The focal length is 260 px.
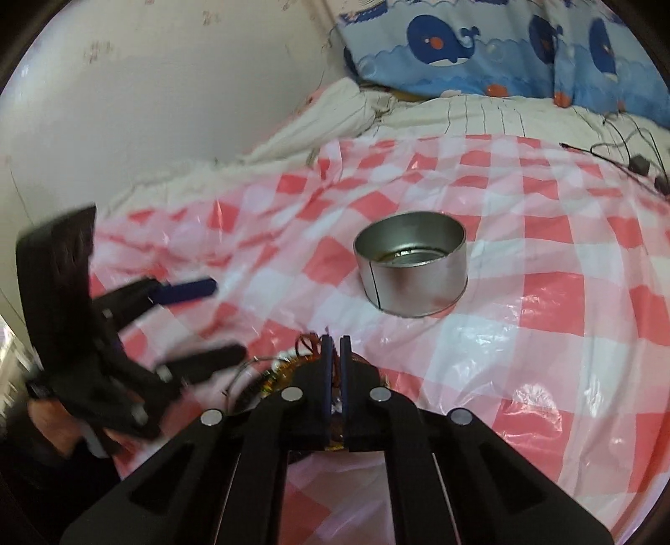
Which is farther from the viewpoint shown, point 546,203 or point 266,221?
point 266,221

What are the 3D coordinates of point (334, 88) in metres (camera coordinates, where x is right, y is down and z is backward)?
(-0.006, -0.665, -0.708)

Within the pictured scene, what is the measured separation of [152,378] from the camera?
0.312 ft

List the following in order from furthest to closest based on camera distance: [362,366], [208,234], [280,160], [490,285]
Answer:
1. [280,160]
2. [208,234]
3. [490,285]
4. [362,366]

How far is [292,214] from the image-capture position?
371mm

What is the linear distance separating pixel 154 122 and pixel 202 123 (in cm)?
19.5

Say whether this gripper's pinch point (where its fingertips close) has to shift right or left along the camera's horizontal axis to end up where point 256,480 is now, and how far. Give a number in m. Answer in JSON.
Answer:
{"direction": "left", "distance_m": 0.020}

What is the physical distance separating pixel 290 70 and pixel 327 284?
121.1cm

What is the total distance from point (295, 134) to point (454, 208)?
22.03 inches

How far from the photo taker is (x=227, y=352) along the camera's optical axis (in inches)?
5.09

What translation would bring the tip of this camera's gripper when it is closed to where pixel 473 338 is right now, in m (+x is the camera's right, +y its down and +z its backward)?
(0.096, 0.004, -0.033)

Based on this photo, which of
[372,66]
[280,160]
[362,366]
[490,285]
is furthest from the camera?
[372,66]

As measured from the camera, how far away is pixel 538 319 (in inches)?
5.67

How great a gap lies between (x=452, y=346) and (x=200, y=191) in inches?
23.80

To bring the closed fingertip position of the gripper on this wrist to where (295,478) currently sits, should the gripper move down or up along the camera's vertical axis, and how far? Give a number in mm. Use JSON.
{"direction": "down", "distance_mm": 84}

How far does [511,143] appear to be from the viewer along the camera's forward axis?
0.364m

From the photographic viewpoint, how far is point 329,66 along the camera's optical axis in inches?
34.48

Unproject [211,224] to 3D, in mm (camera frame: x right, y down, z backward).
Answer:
(-233, -106, -434)

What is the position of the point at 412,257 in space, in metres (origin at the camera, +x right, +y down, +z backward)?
(0.077, -0.024, -0.252)

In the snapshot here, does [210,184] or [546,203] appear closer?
[546,203]

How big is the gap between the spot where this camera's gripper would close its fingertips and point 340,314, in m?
0.100

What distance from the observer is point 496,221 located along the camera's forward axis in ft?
0.813

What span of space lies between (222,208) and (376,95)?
739mm

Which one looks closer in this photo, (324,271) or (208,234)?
(324,271)

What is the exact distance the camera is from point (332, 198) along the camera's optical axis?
395 millimetres

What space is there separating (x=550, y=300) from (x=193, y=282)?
289 mm

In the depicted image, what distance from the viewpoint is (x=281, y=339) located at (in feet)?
0.728
